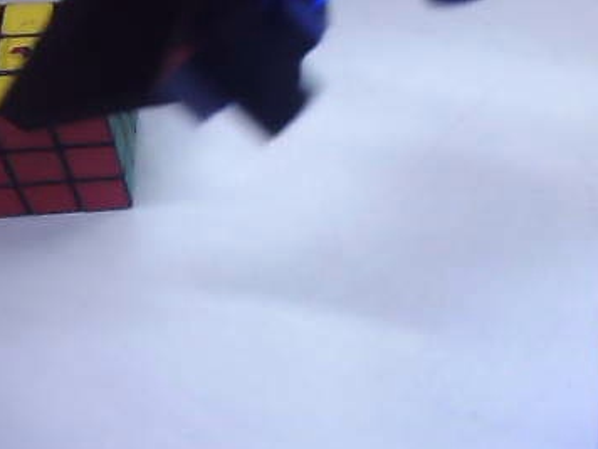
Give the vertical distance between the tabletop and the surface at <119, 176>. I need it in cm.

around 2.0 centimetres

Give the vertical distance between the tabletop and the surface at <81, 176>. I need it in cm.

around 2.2 centimetres

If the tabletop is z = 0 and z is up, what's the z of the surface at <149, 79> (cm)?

around 11.8 centimetres

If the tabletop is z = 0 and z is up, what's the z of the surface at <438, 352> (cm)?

around 0.0 centimetres

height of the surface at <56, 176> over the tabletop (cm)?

around 2.3 centimetres

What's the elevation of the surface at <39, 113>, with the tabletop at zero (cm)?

around 10.1 centimetres

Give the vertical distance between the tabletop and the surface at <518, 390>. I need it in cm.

around 0.0 centimetres

